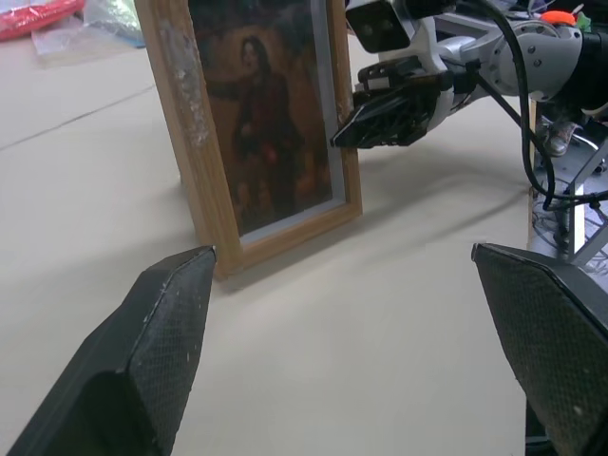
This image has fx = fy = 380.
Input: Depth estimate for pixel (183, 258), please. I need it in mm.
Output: Estimated at 85 mm.
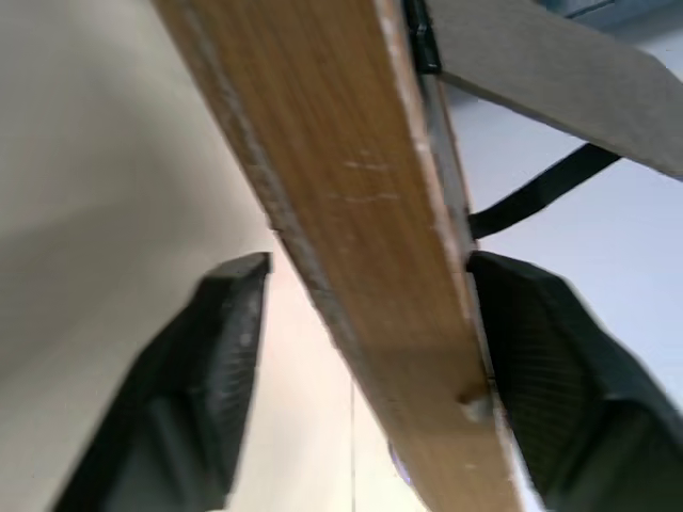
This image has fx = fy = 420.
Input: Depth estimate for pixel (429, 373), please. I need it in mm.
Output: Estimated at 82 mm.
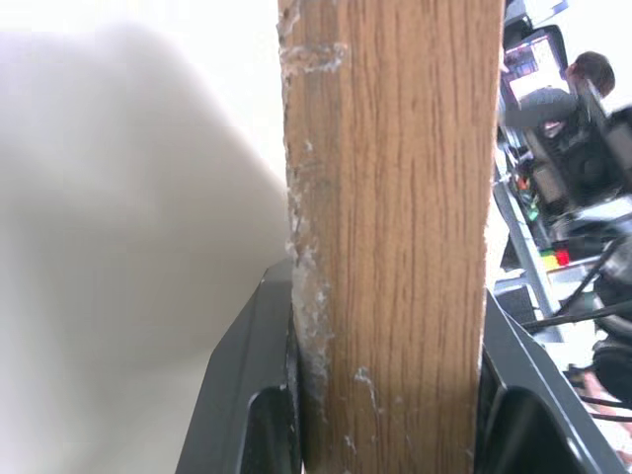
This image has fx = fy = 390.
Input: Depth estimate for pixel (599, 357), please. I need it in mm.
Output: Estimated at 321 mm.
